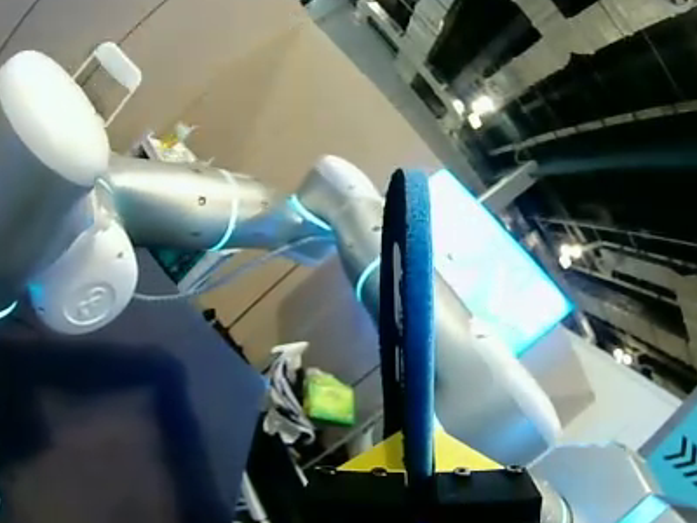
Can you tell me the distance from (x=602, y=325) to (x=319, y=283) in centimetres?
608.0

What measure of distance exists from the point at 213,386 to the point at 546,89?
549.4 centimetres

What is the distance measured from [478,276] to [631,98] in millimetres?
3630

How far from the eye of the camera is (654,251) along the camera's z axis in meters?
3.984

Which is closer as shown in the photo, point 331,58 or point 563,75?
point 331,58

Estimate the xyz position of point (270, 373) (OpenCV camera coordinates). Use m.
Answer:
(-0.366, 0.497, 1.600)

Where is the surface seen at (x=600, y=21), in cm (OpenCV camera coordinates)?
(255.3, -278.2, 272.3)

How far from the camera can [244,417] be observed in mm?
829

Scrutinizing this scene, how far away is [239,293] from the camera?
234.6 cm

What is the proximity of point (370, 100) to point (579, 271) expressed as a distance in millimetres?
5854

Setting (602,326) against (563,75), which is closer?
(563,75)

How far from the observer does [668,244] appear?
3666mm

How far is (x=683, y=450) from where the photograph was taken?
1.099m

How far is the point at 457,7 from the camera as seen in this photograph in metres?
4.543

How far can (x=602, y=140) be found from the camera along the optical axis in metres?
3.993

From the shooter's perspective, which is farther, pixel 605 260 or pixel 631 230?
pixel 605 260

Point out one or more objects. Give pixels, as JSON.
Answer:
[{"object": "insole", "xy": [415, 300]}]

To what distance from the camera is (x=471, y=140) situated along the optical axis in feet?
21.542
